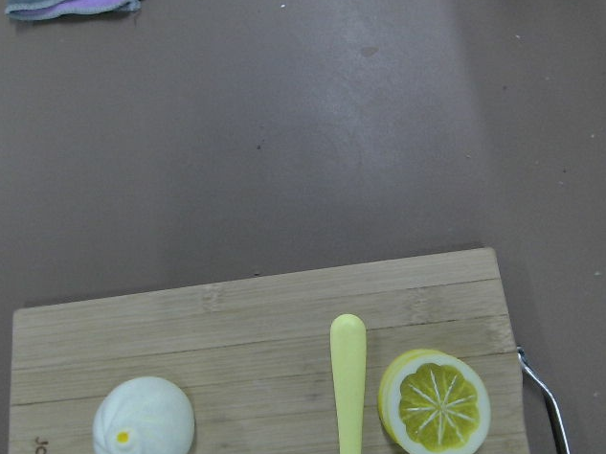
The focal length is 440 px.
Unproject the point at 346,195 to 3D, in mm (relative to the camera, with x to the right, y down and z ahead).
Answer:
(31, -22, 319)

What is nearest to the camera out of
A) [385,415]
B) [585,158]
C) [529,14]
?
[385,415]

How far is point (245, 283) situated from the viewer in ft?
0.969

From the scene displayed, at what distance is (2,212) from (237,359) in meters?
0.226

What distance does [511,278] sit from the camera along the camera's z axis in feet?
0.960

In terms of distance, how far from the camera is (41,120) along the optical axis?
0.362 meters

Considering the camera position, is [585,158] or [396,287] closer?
[396,287]

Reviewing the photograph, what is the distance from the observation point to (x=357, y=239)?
1.017ft

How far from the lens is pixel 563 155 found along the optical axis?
306 mm

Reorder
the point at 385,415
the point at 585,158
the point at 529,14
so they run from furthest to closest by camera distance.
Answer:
1. the point at 529,14
2. the point at 585,158
3. the point at 385,415

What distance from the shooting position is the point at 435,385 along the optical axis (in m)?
0.252

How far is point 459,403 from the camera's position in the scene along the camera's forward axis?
24.8 centimetres

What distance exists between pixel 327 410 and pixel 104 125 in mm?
273

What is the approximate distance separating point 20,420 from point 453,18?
16.60 inches

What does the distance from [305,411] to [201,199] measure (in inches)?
6.51

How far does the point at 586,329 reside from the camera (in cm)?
28.0

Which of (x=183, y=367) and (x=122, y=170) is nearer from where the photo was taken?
(x=183, y=367)

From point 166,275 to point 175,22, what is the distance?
211mm

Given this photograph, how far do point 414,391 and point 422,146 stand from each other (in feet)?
0.552

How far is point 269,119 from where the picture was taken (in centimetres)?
33.9

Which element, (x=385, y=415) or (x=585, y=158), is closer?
(x=385, y=415)

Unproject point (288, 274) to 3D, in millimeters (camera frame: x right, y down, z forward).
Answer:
(-10, 31, 294)

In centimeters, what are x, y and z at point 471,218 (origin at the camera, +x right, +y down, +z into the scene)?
(11.6, -0.6, 30.4)
